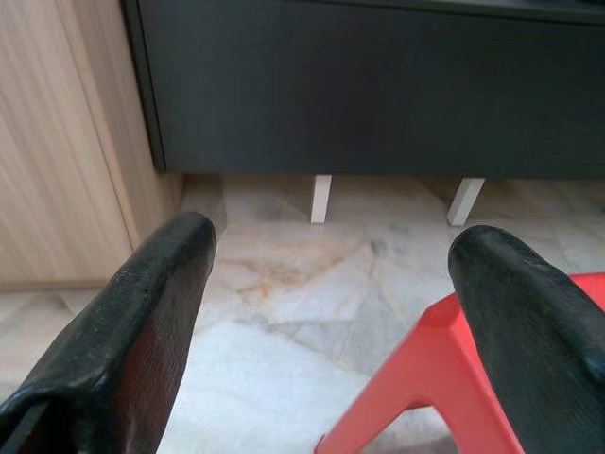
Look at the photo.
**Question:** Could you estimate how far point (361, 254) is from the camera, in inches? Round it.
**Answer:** about 39 in

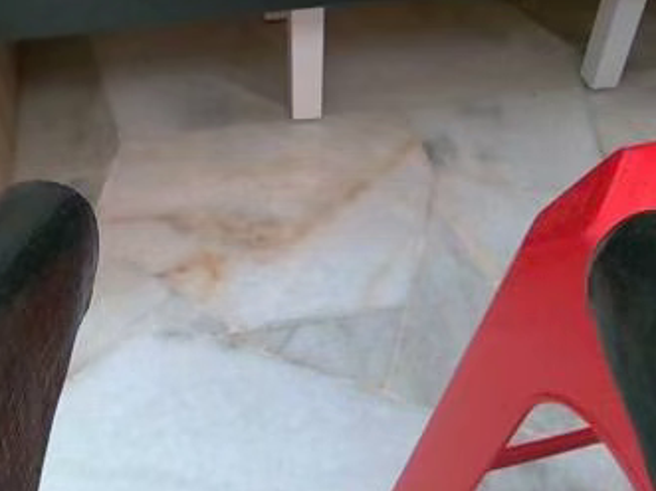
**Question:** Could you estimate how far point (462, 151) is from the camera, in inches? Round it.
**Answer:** about 40 in

